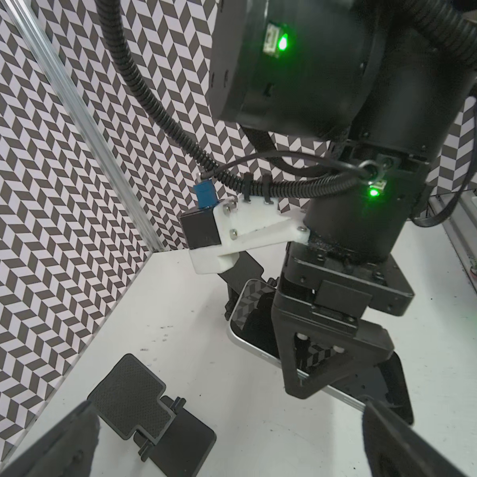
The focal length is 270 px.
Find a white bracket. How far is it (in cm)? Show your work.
Location: (253, 225)
Opposite edges: (233, 197), (251, 248)
Apparent size = √((251 − 233)² + (248 − 197)²) = 54 px
Physical size ≈ 3.6 cm
Distance = focal length × physical size ÷ apparent size = 270 × 3.6 ÷ 54 = 18.0 cm
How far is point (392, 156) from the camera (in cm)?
12.7
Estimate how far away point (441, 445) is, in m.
0.269
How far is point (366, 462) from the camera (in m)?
0.280
